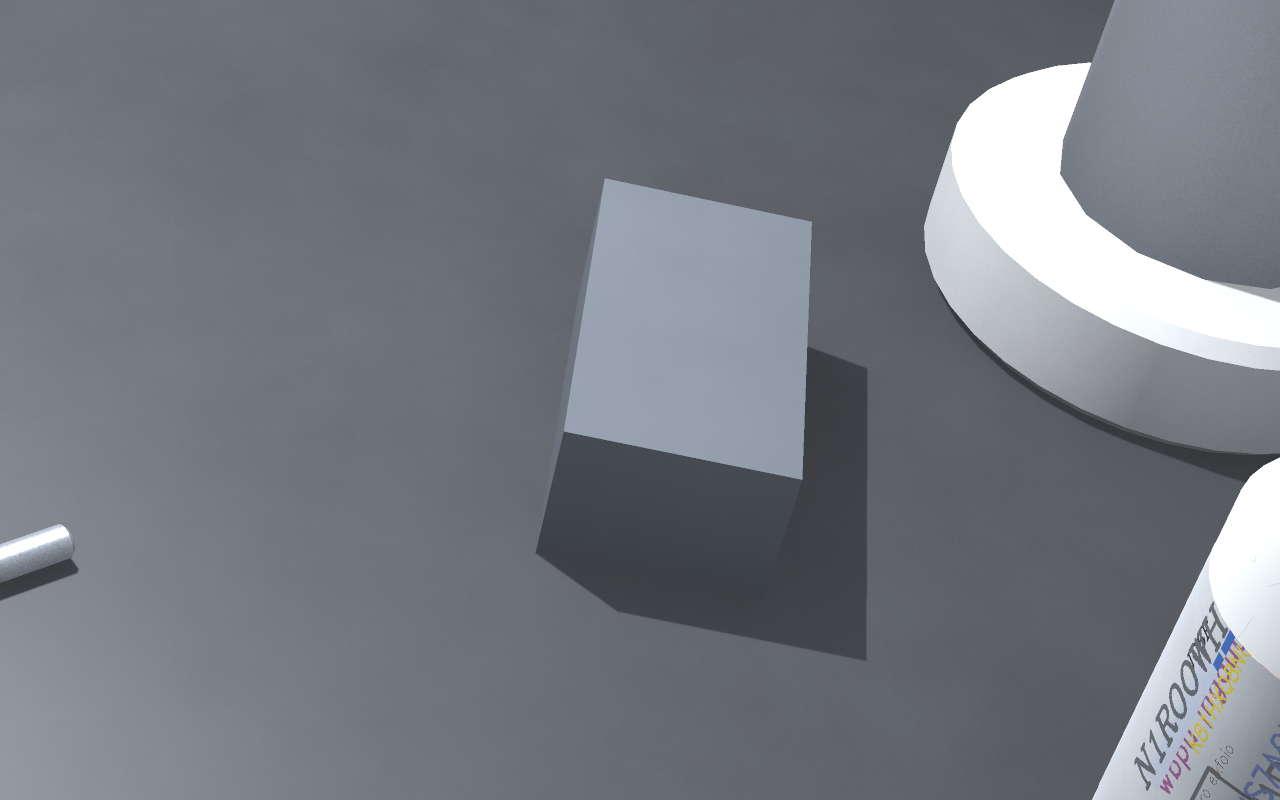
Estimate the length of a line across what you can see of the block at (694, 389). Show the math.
Physical size ~ 5.3 cm
Opposite edges: (567, 365), (804, 411)
Size in pixels = sqrt((804 - 567)**2 + (411 - 365)**2) = 241 px
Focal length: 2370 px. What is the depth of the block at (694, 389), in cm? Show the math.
Distance from the camera = focal length * physical size / size in pixels = 2370 * 5.3 / 241 = 52.1 cm
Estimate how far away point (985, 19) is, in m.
0.752
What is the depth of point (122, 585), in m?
0.491
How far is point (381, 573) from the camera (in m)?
0.509
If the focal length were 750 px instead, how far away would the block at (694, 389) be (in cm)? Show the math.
Distance from the camera = focal length * physical size / size in pixels = 750 * 5.3 / 241 = 16.5 cm
